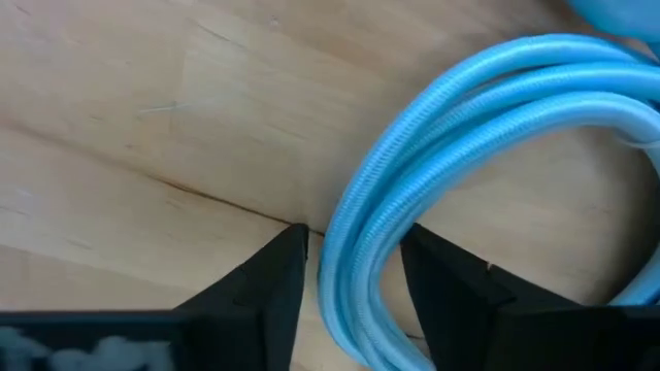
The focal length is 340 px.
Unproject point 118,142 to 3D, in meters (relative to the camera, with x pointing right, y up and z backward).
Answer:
(-0.058, 0.012, -0.092)

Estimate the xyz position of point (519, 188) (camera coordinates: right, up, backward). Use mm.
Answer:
(57, -1, -100)

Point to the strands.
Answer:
[355, 273]

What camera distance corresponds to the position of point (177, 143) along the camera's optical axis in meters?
0.093

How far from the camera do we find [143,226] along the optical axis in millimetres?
104

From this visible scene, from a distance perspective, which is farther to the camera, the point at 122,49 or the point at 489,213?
the point at 489,213

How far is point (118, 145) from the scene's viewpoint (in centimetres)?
9.2

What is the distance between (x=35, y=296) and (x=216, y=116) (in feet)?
0.315

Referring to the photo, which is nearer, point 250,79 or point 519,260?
point 250,79

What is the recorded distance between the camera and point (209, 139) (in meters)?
0.093

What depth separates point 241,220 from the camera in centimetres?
9.8

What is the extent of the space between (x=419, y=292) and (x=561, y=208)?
0.174ft

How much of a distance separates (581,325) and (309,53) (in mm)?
71

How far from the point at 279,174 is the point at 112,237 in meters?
0.060

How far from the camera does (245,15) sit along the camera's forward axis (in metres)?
0.081

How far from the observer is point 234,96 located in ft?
0.266

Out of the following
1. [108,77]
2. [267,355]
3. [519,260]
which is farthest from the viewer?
[519,260]

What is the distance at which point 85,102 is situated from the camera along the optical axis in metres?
0.087
